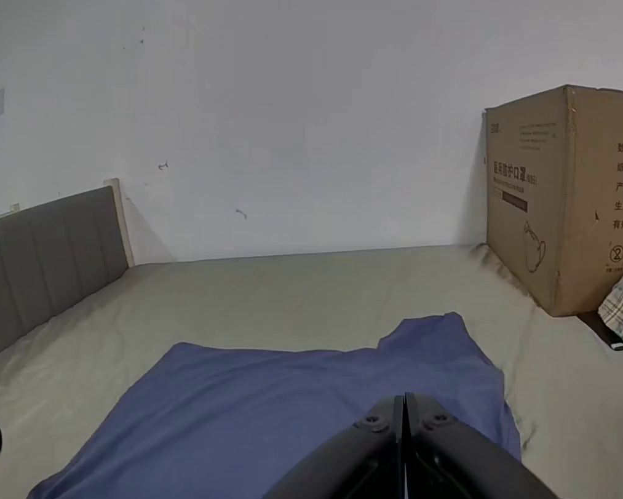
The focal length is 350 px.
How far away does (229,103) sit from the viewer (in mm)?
1240

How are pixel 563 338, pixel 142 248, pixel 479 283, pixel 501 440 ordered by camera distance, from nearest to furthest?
1. pixel 501 440
2. pixel 563 338
3. pixel 479 283
4. pixel 142 248

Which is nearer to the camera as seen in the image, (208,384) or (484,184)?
(208,384)

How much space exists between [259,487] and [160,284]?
94.7cm

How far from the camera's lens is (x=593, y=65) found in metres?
0.871

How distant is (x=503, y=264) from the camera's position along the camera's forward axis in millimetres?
957

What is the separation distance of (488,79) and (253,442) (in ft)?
4.055

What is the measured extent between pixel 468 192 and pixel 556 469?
3.361 ft

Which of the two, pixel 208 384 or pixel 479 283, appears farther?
pixel 479 283

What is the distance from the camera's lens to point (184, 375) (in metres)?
0.631

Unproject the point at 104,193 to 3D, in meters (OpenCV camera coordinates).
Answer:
(-0.890, -0.224, 1.342)

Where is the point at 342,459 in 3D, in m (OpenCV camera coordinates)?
(0.004, 0.048, 0.072)

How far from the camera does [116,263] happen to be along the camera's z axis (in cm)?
138.5

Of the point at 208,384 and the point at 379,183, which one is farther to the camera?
the point at 379,183

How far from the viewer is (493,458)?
6.2cm

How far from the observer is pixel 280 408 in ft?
1.689

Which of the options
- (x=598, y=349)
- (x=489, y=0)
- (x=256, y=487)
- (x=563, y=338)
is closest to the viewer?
(x=256, y=487)

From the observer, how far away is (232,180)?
4.340 feet

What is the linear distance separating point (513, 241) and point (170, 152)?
4.257 ft

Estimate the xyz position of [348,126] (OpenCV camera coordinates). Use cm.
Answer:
(11.5, -42.8, 117.2)

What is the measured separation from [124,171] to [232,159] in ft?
1.794

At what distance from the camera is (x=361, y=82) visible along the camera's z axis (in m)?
1.117

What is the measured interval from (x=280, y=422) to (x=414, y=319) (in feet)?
1.041
